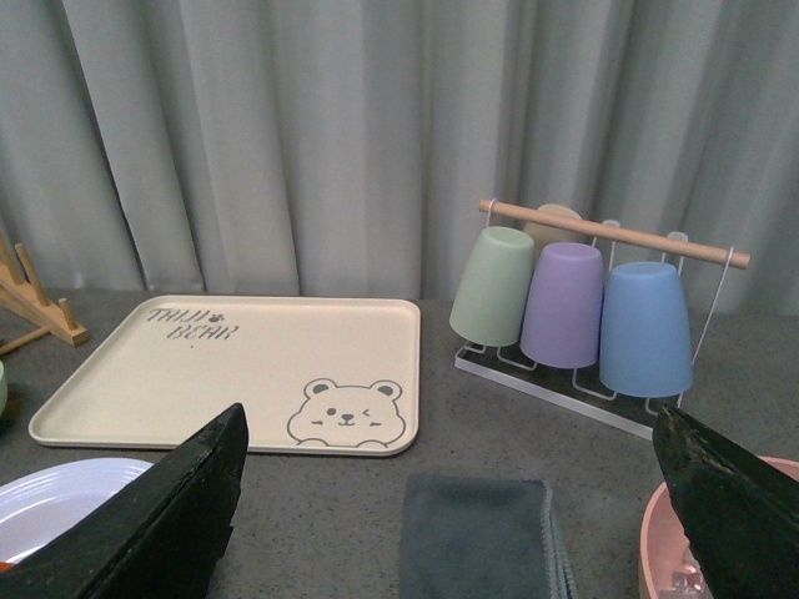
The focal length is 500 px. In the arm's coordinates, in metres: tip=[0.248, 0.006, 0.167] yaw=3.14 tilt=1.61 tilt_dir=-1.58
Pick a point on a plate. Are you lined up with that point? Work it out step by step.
Plate: pixel (43, 504)
Going straight down, the gripper lands: below the image
Error right in the image ≈ -0.293 m
Error up in the image ≈ 0.191 m
Image right, in the arm's axes = (cos(yaw), sin(yaw)) = (cos(3.14), sin(3.14)) = (-1.000, 0.002)
Image up, in the arm's axes = (-sin(yaw), cos(yaw)) = (-0.002, -1.000)
Move = error right × image right + error up × image up = -0.293 × (-1.000, 0.002) + 0.191 × (-0.002, -1.000) = (0.293, -0.192) m
New position = tip + move = (0.248, 0.006) + (0.293, -0.192) = (0.541, -0.186) m
Length of the move = √(0.293² + (-0.192)²) = 0.350 m
Lined up (within 0.02 m)? 0.350 ≥ 0.02, so no
